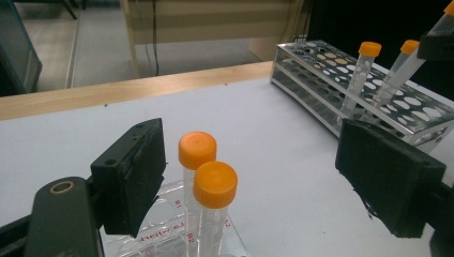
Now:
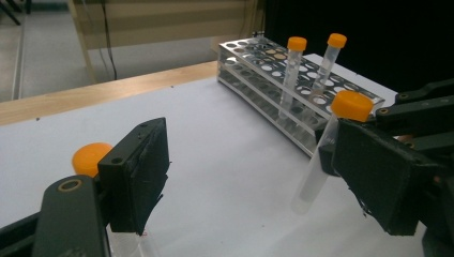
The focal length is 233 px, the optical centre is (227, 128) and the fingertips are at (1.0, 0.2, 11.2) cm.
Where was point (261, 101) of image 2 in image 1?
[318, 105]
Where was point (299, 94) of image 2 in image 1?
[366, 101]
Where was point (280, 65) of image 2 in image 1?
[337, 71]
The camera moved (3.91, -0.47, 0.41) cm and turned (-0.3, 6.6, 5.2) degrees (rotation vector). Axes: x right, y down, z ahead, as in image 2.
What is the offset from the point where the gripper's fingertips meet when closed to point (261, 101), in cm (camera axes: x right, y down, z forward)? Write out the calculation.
Match in image 1: (318, 105)
Lens distortion: small
Without the rotation = (318, 105) rotated by (0.3, -6.6, -5.2) degrees = (286, 98)
Disparity in x = 286 - 261 = 25 px
Pixels from centre = 286 - 227 = 59 px
Depth = (focal length × move right - pixels from centre × move ahead) / disparity = (233 × 3.91 - 59 × 0.41) / 25 = (911.03 - 24.19) / 25 = 886.84 / 25 = 35.5 cm
Right of the camera = (x - centre x) × depth / focal length = (261 - 227) × 35.5 / 233 = 5.2 cm
Down from the camera = (y - centre y) × depth / focal length = (101 - 128) × 35.5 / 233 = -4.1 cm
From the fingertips = (right, down, depth) - fingertips = (5.2, -4.1, 35.5) - (1.0, 0.2, 11.2) = (4.2, -4.3, 24.3) cm
Would closing now pinch that exact spot? no
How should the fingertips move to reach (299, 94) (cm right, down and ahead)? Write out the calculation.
Match in image 1: (366, 101)
Lens distortion: small
Without the rotation = (366, 101) rotated by (0.3, -6.6, -5.2) degrees = (329, 91)
Disparity in x = 329 - 299 = 30 px
Pixels from centre = 329 - 227 = 102 px
Depth = (focal length × move right - pixels from centre × move ahead) / disparity = (233 × 3.91 - 102 × 0.41) / 30 = (911.03 - 41.82) / 30 = 869.21 / 30 = 29.0 cm
Right of the camera = (x - centre x) × depth / focal length = (299 - 227) × 29.0 / 233 = 9.0 cm
Down from the camera = (y - centre y) × depth / focal length = (94 - 128) × 29.0 / 233 = -4.2 cm
From the fingertips = (right, down, depth) - fingertips = (9.0, -4.2, 29.0) - (1.0, 0.2, 11.2) = (8.0, -4.4, 17.8) cm
Would closing now pinch that exact spot? no
